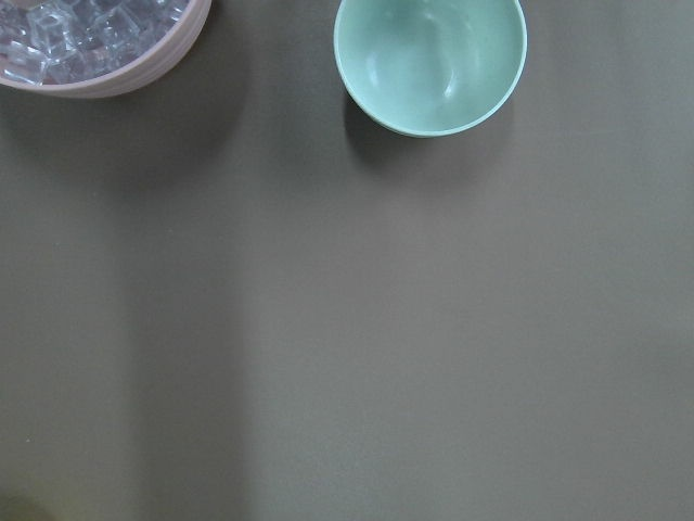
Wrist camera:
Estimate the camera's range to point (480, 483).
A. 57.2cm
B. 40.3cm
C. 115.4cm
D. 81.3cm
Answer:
B
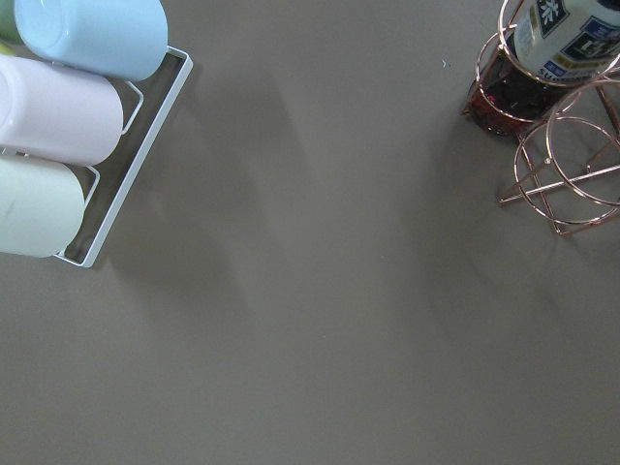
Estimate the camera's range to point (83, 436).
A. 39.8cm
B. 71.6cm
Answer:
A
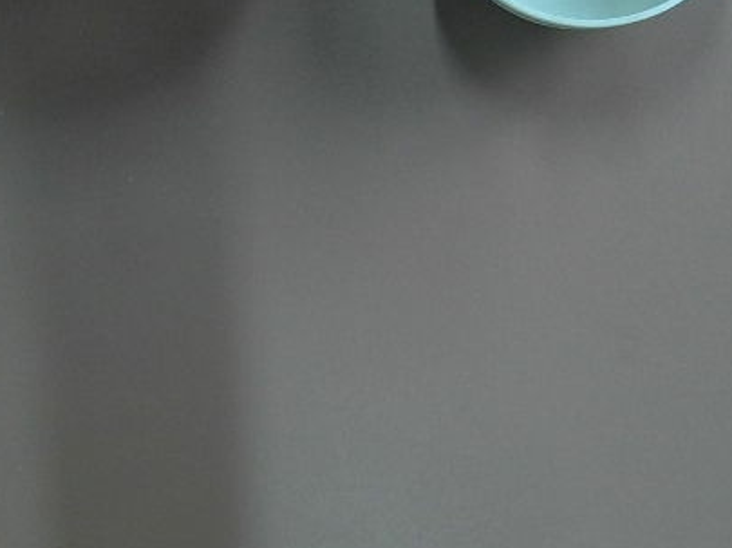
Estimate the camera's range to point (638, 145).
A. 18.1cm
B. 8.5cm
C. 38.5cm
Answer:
C
